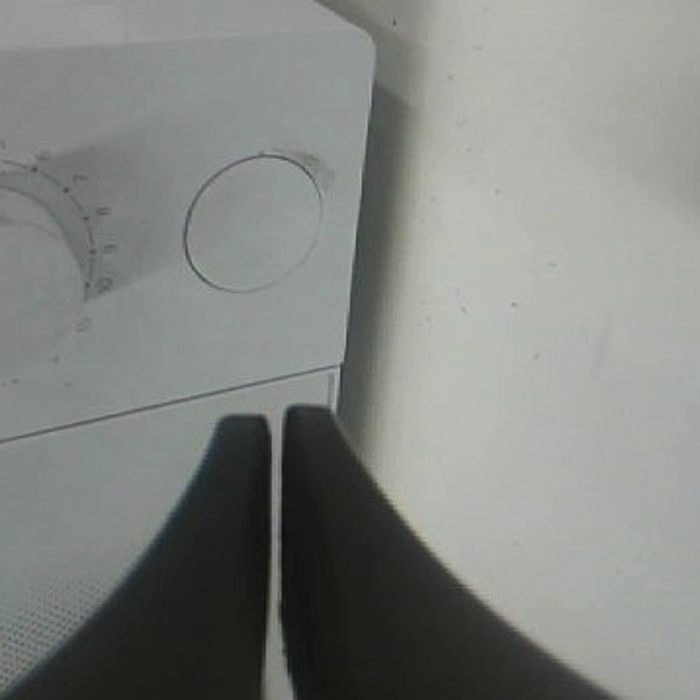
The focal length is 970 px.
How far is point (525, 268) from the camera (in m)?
0.21
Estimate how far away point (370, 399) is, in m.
0.28
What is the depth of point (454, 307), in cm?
23.8
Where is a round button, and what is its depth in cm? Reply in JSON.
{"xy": [253, 218], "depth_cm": 22.9}
